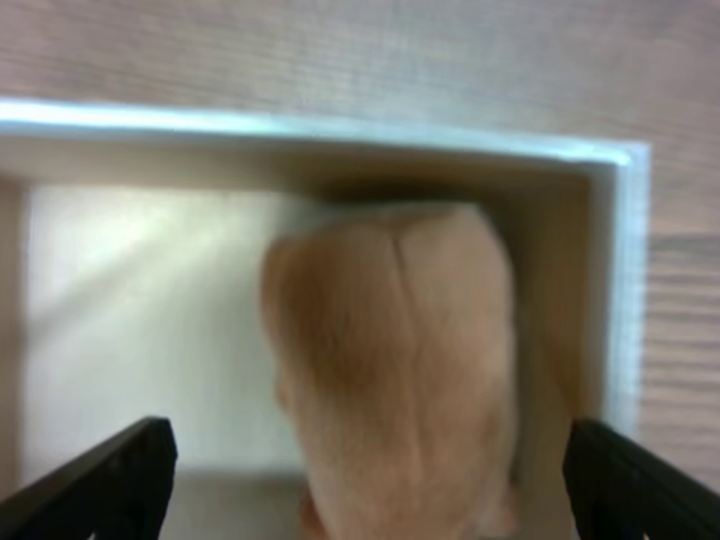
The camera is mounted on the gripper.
Which has the larger depth value, the surface at 129,468 or the surface at 314,198?
A: the surface at 314,198
B: the surface at 129,468
Answer:
A: the surface at 314,198
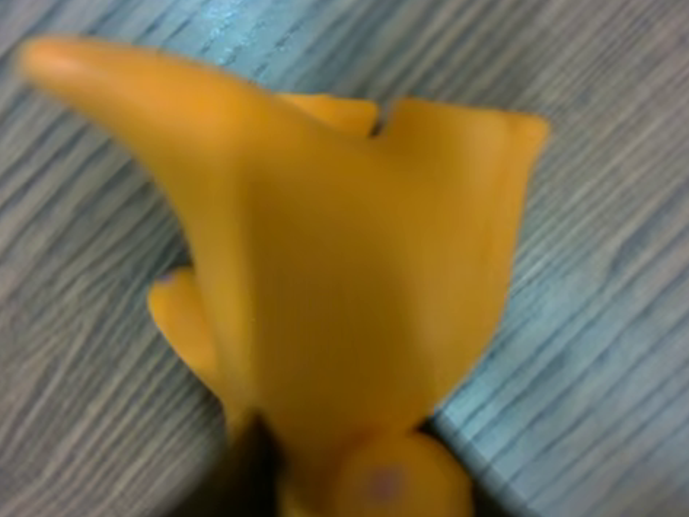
Which has the larger depth value, the surface at 666,324 or the surface at 641,32?
A: the surface at 641,32
B: the surface at 666,324
Answer:
B: the surface at 666,324
